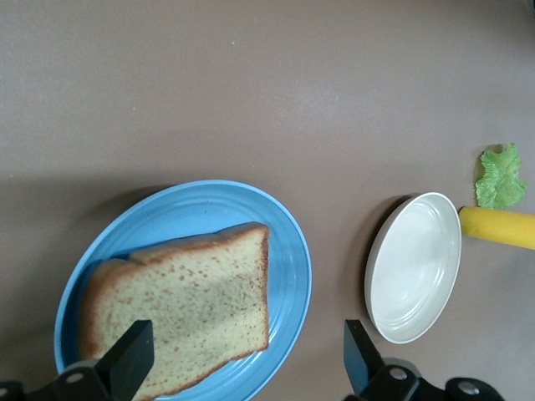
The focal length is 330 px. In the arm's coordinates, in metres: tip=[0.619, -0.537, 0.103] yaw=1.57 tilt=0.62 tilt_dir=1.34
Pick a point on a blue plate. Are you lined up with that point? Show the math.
Blue plate: at (199, 206)
Where the gripper would land if it went straight down: (191, 273)
Error right in the picture: about 0.019 m
Error up in the picture: about 0.042 m
Picture right, in the arm's axes = (cos(yaw), sin(yaw)) = (cos(1.57), sin(1.57)) = (0.001, 1.000)
Picture up, in the arm's axes = (-sin(yaw), cos(yaw)) = (-1.000, 0.001)
Move = error right * picture right + error up * picture up = 0.019 * (0.001, 1.000) + 0.042 * (-1.000, 0.001) = (-0.042, 0.019) m
New position = tip + move = (0.619, -0.537) + (-0.042, 0.019) = (0.577, -0.518) m
Distance to move = sqrt((-0.042)^2 + 0.019^2) = 0.046 m
Lined up (within 0.02 m)? 0.046 >= 0.02, so no
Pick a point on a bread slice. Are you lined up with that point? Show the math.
Bread slice: at (199, 286)
Where the gripper would land if it went straight down: (191, 273)
Error right in the picture: about 0.005 m
Error up in the picture: about -0.011 m
Picture right, in the arm's axes = (cos(yaw), sin(yaw)) = (cos(1.57), sin(1.57)) = (0.001, 1.000)
Picture up, in the arm's axes = (-sin(yaw), cos(yaw)) = (-1.000, 0.001)
Move = error right * picture right + error up * picture up = 0.005 * (0.001, 1.000) + (-0.011) * (-1.000, 0.001) = (0.011, 0.005) m
New position = tip + move = (0.619, -0.537) + (0.011, 0.005) = (0.630, -0.532) m
Distance to move = sqrt(0.011^2 + 0.005^2) = 0.012 m
Lined up (within 0.02 m)? 0.012 < 0.02, so yes
